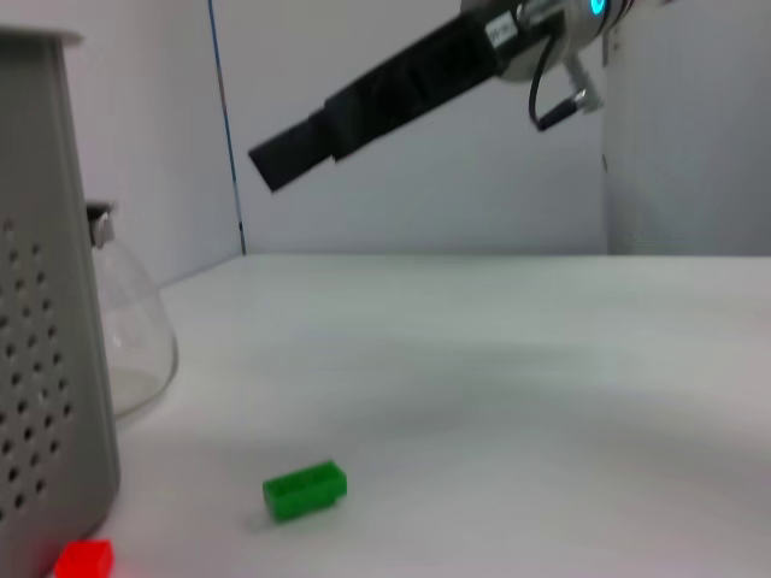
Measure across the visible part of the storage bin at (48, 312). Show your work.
Actual size ~ 18.8 cm
Edge pixels: (59, 33), (59, 553)
Size in the image = 553 - 33 = 520 px
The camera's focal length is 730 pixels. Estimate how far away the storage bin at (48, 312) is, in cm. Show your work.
Distance = focal length * actual size / size in the image = 730 * 18.8 / 520 = 26.4 cm
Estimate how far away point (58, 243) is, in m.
0.27
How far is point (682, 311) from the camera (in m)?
0.51
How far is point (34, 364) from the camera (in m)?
0.26
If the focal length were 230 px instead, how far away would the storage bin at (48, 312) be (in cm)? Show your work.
Distance = focal length * actual size / size in the image = 230 * 18.8 / 520 = 8.3 cm
